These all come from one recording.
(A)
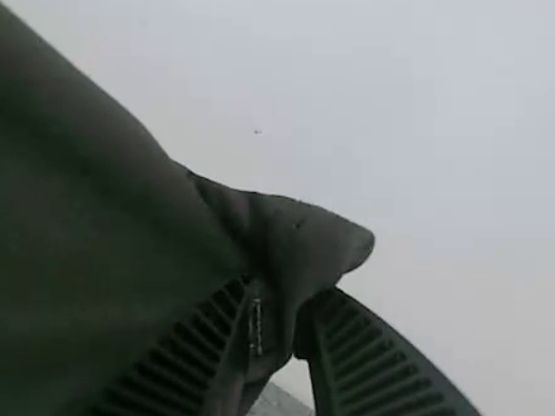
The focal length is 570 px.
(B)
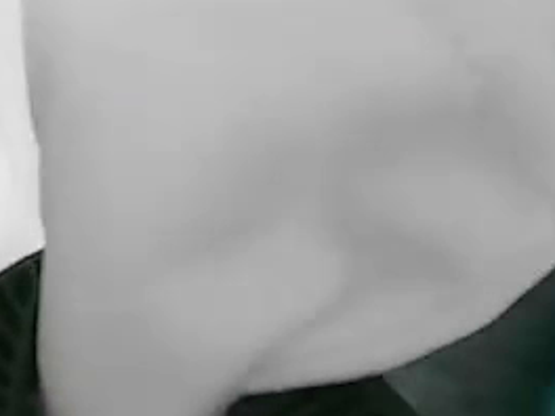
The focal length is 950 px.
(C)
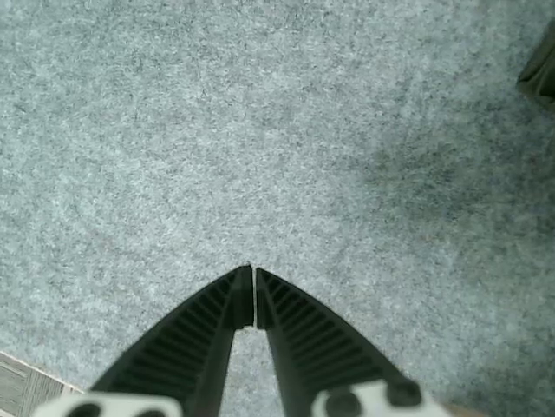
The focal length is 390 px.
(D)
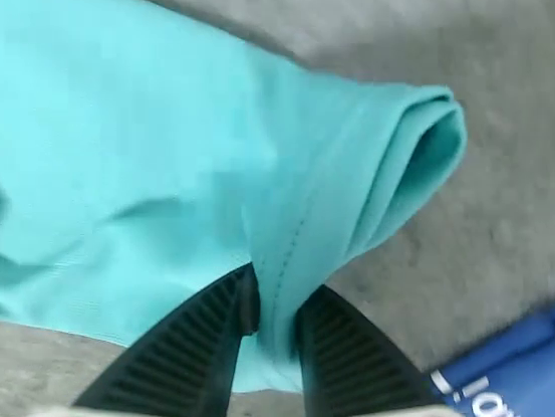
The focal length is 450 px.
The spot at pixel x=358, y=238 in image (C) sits 19.0 centimetres from the camera.
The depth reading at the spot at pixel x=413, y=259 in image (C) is 18.8 centimetres.
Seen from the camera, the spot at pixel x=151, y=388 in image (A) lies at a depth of 8.9 centimetres.
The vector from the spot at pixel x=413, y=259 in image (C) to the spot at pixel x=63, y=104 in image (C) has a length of 18.4 centimetres.
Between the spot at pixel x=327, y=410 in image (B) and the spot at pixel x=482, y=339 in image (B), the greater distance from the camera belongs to the spot at pixel x=482, y=339 in image (B).
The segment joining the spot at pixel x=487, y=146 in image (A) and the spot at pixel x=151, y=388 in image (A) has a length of 26.3 centimetres.
